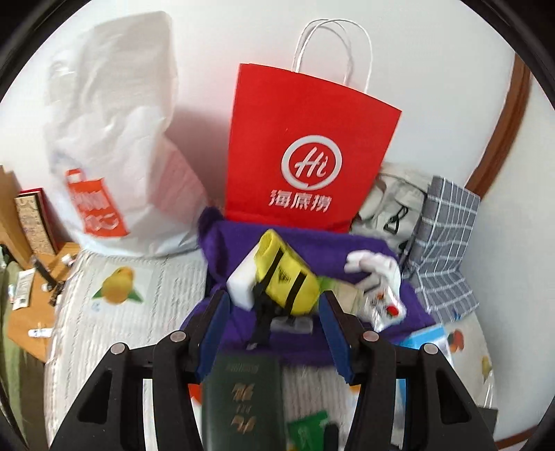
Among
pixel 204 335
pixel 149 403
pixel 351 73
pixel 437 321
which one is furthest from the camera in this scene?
pixel 437 321

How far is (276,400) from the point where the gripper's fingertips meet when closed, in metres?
0.12

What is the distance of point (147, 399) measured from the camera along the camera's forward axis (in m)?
0.17

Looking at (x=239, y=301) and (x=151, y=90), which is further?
(x=239, y=301)

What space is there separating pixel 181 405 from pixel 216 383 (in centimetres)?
14.6

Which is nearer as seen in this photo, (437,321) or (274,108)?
(274,108)

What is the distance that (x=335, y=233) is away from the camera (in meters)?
0.37

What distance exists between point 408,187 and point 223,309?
0.38 metres

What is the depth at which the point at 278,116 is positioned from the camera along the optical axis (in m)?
0.22

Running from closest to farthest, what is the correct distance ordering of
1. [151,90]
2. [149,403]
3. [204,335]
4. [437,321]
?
1. [204,335]
2. [151,90]
3. [149,403]
4. [437,321]

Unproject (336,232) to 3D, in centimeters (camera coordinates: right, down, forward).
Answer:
(11.3, -1.5, 37.4)

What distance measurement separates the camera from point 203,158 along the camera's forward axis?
1.175 feet

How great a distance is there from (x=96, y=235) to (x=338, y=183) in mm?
356

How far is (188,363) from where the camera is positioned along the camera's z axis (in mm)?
64

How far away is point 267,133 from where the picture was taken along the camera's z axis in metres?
0.24

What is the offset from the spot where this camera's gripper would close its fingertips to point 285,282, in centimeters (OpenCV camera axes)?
(1.5, 1.8, 13.6)

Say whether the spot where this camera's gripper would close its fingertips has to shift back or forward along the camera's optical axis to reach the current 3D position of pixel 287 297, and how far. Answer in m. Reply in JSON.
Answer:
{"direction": "forward", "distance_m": 0.130}

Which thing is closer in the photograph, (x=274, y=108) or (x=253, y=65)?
(x=253, y=65)

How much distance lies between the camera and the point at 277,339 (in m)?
0.26

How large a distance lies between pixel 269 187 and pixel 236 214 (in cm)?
7.3

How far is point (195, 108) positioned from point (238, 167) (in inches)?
5.94

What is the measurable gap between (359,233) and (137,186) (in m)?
0.40

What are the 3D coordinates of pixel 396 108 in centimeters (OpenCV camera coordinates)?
(17.1, -18.4, 21.6)

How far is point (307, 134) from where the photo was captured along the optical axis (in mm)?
243

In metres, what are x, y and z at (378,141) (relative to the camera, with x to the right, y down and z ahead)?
(0.149, -0.142, 0.252)

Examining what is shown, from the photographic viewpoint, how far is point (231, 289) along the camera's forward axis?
0.26m

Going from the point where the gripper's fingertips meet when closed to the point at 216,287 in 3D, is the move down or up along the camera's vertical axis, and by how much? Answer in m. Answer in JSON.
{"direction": "down", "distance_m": 0.022}
